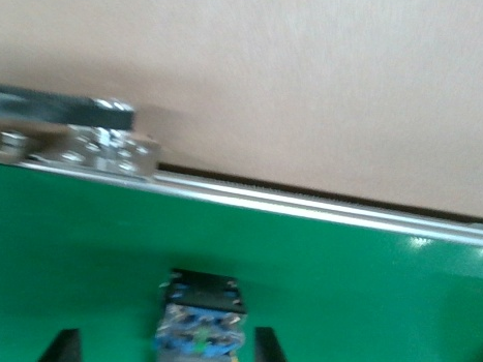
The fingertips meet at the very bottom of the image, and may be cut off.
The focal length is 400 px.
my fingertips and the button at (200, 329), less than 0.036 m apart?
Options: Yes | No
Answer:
Yes
